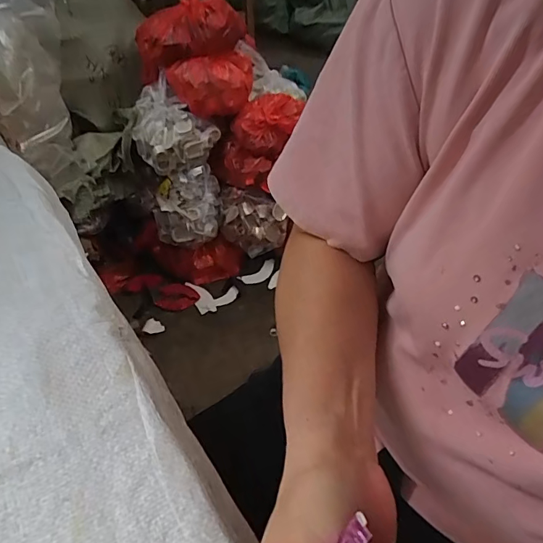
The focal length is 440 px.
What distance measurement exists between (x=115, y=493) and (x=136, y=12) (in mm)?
1335

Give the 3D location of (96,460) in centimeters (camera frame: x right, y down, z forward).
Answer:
(-10.8, 11.6, 27.1)

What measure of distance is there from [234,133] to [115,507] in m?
1.067

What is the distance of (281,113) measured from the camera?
114.3 centimetres

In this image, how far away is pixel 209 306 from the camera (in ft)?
3.995

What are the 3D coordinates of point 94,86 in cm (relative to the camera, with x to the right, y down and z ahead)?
(-47.5, -49.4, 117.5)

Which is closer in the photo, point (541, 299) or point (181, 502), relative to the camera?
point (541, 299)

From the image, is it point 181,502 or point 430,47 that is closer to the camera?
point 430,47

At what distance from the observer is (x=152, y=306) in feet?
3.990

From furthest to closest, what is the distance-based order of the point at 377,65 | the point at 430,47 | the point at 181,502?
the point at 181,502, the point at 377,65, the point at 430,47

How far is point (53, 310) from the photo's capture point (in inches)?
13.26

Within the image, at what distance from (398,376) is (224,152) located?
103.3 centimetres

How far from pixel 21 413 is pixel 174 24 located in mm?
1066

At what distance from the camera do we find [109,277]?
1211 mm

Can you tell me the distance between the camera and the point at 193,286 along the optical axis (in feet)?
4.070

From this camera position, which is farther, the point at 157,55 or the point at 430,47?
the point at 157,55

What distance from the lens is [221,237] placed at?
123.2 cm

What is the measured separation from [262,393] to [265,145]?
778mm

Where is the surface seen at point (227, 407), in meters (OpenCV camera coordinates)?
(-0.049, 0.150, 0.484)

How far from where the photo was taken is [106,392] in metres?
0.300

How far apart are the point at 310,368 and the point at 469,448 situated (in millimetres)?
104

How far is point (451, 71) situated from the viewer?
204 mm

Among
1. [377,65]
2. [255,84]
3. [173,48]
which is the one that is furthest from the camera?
[255,84]
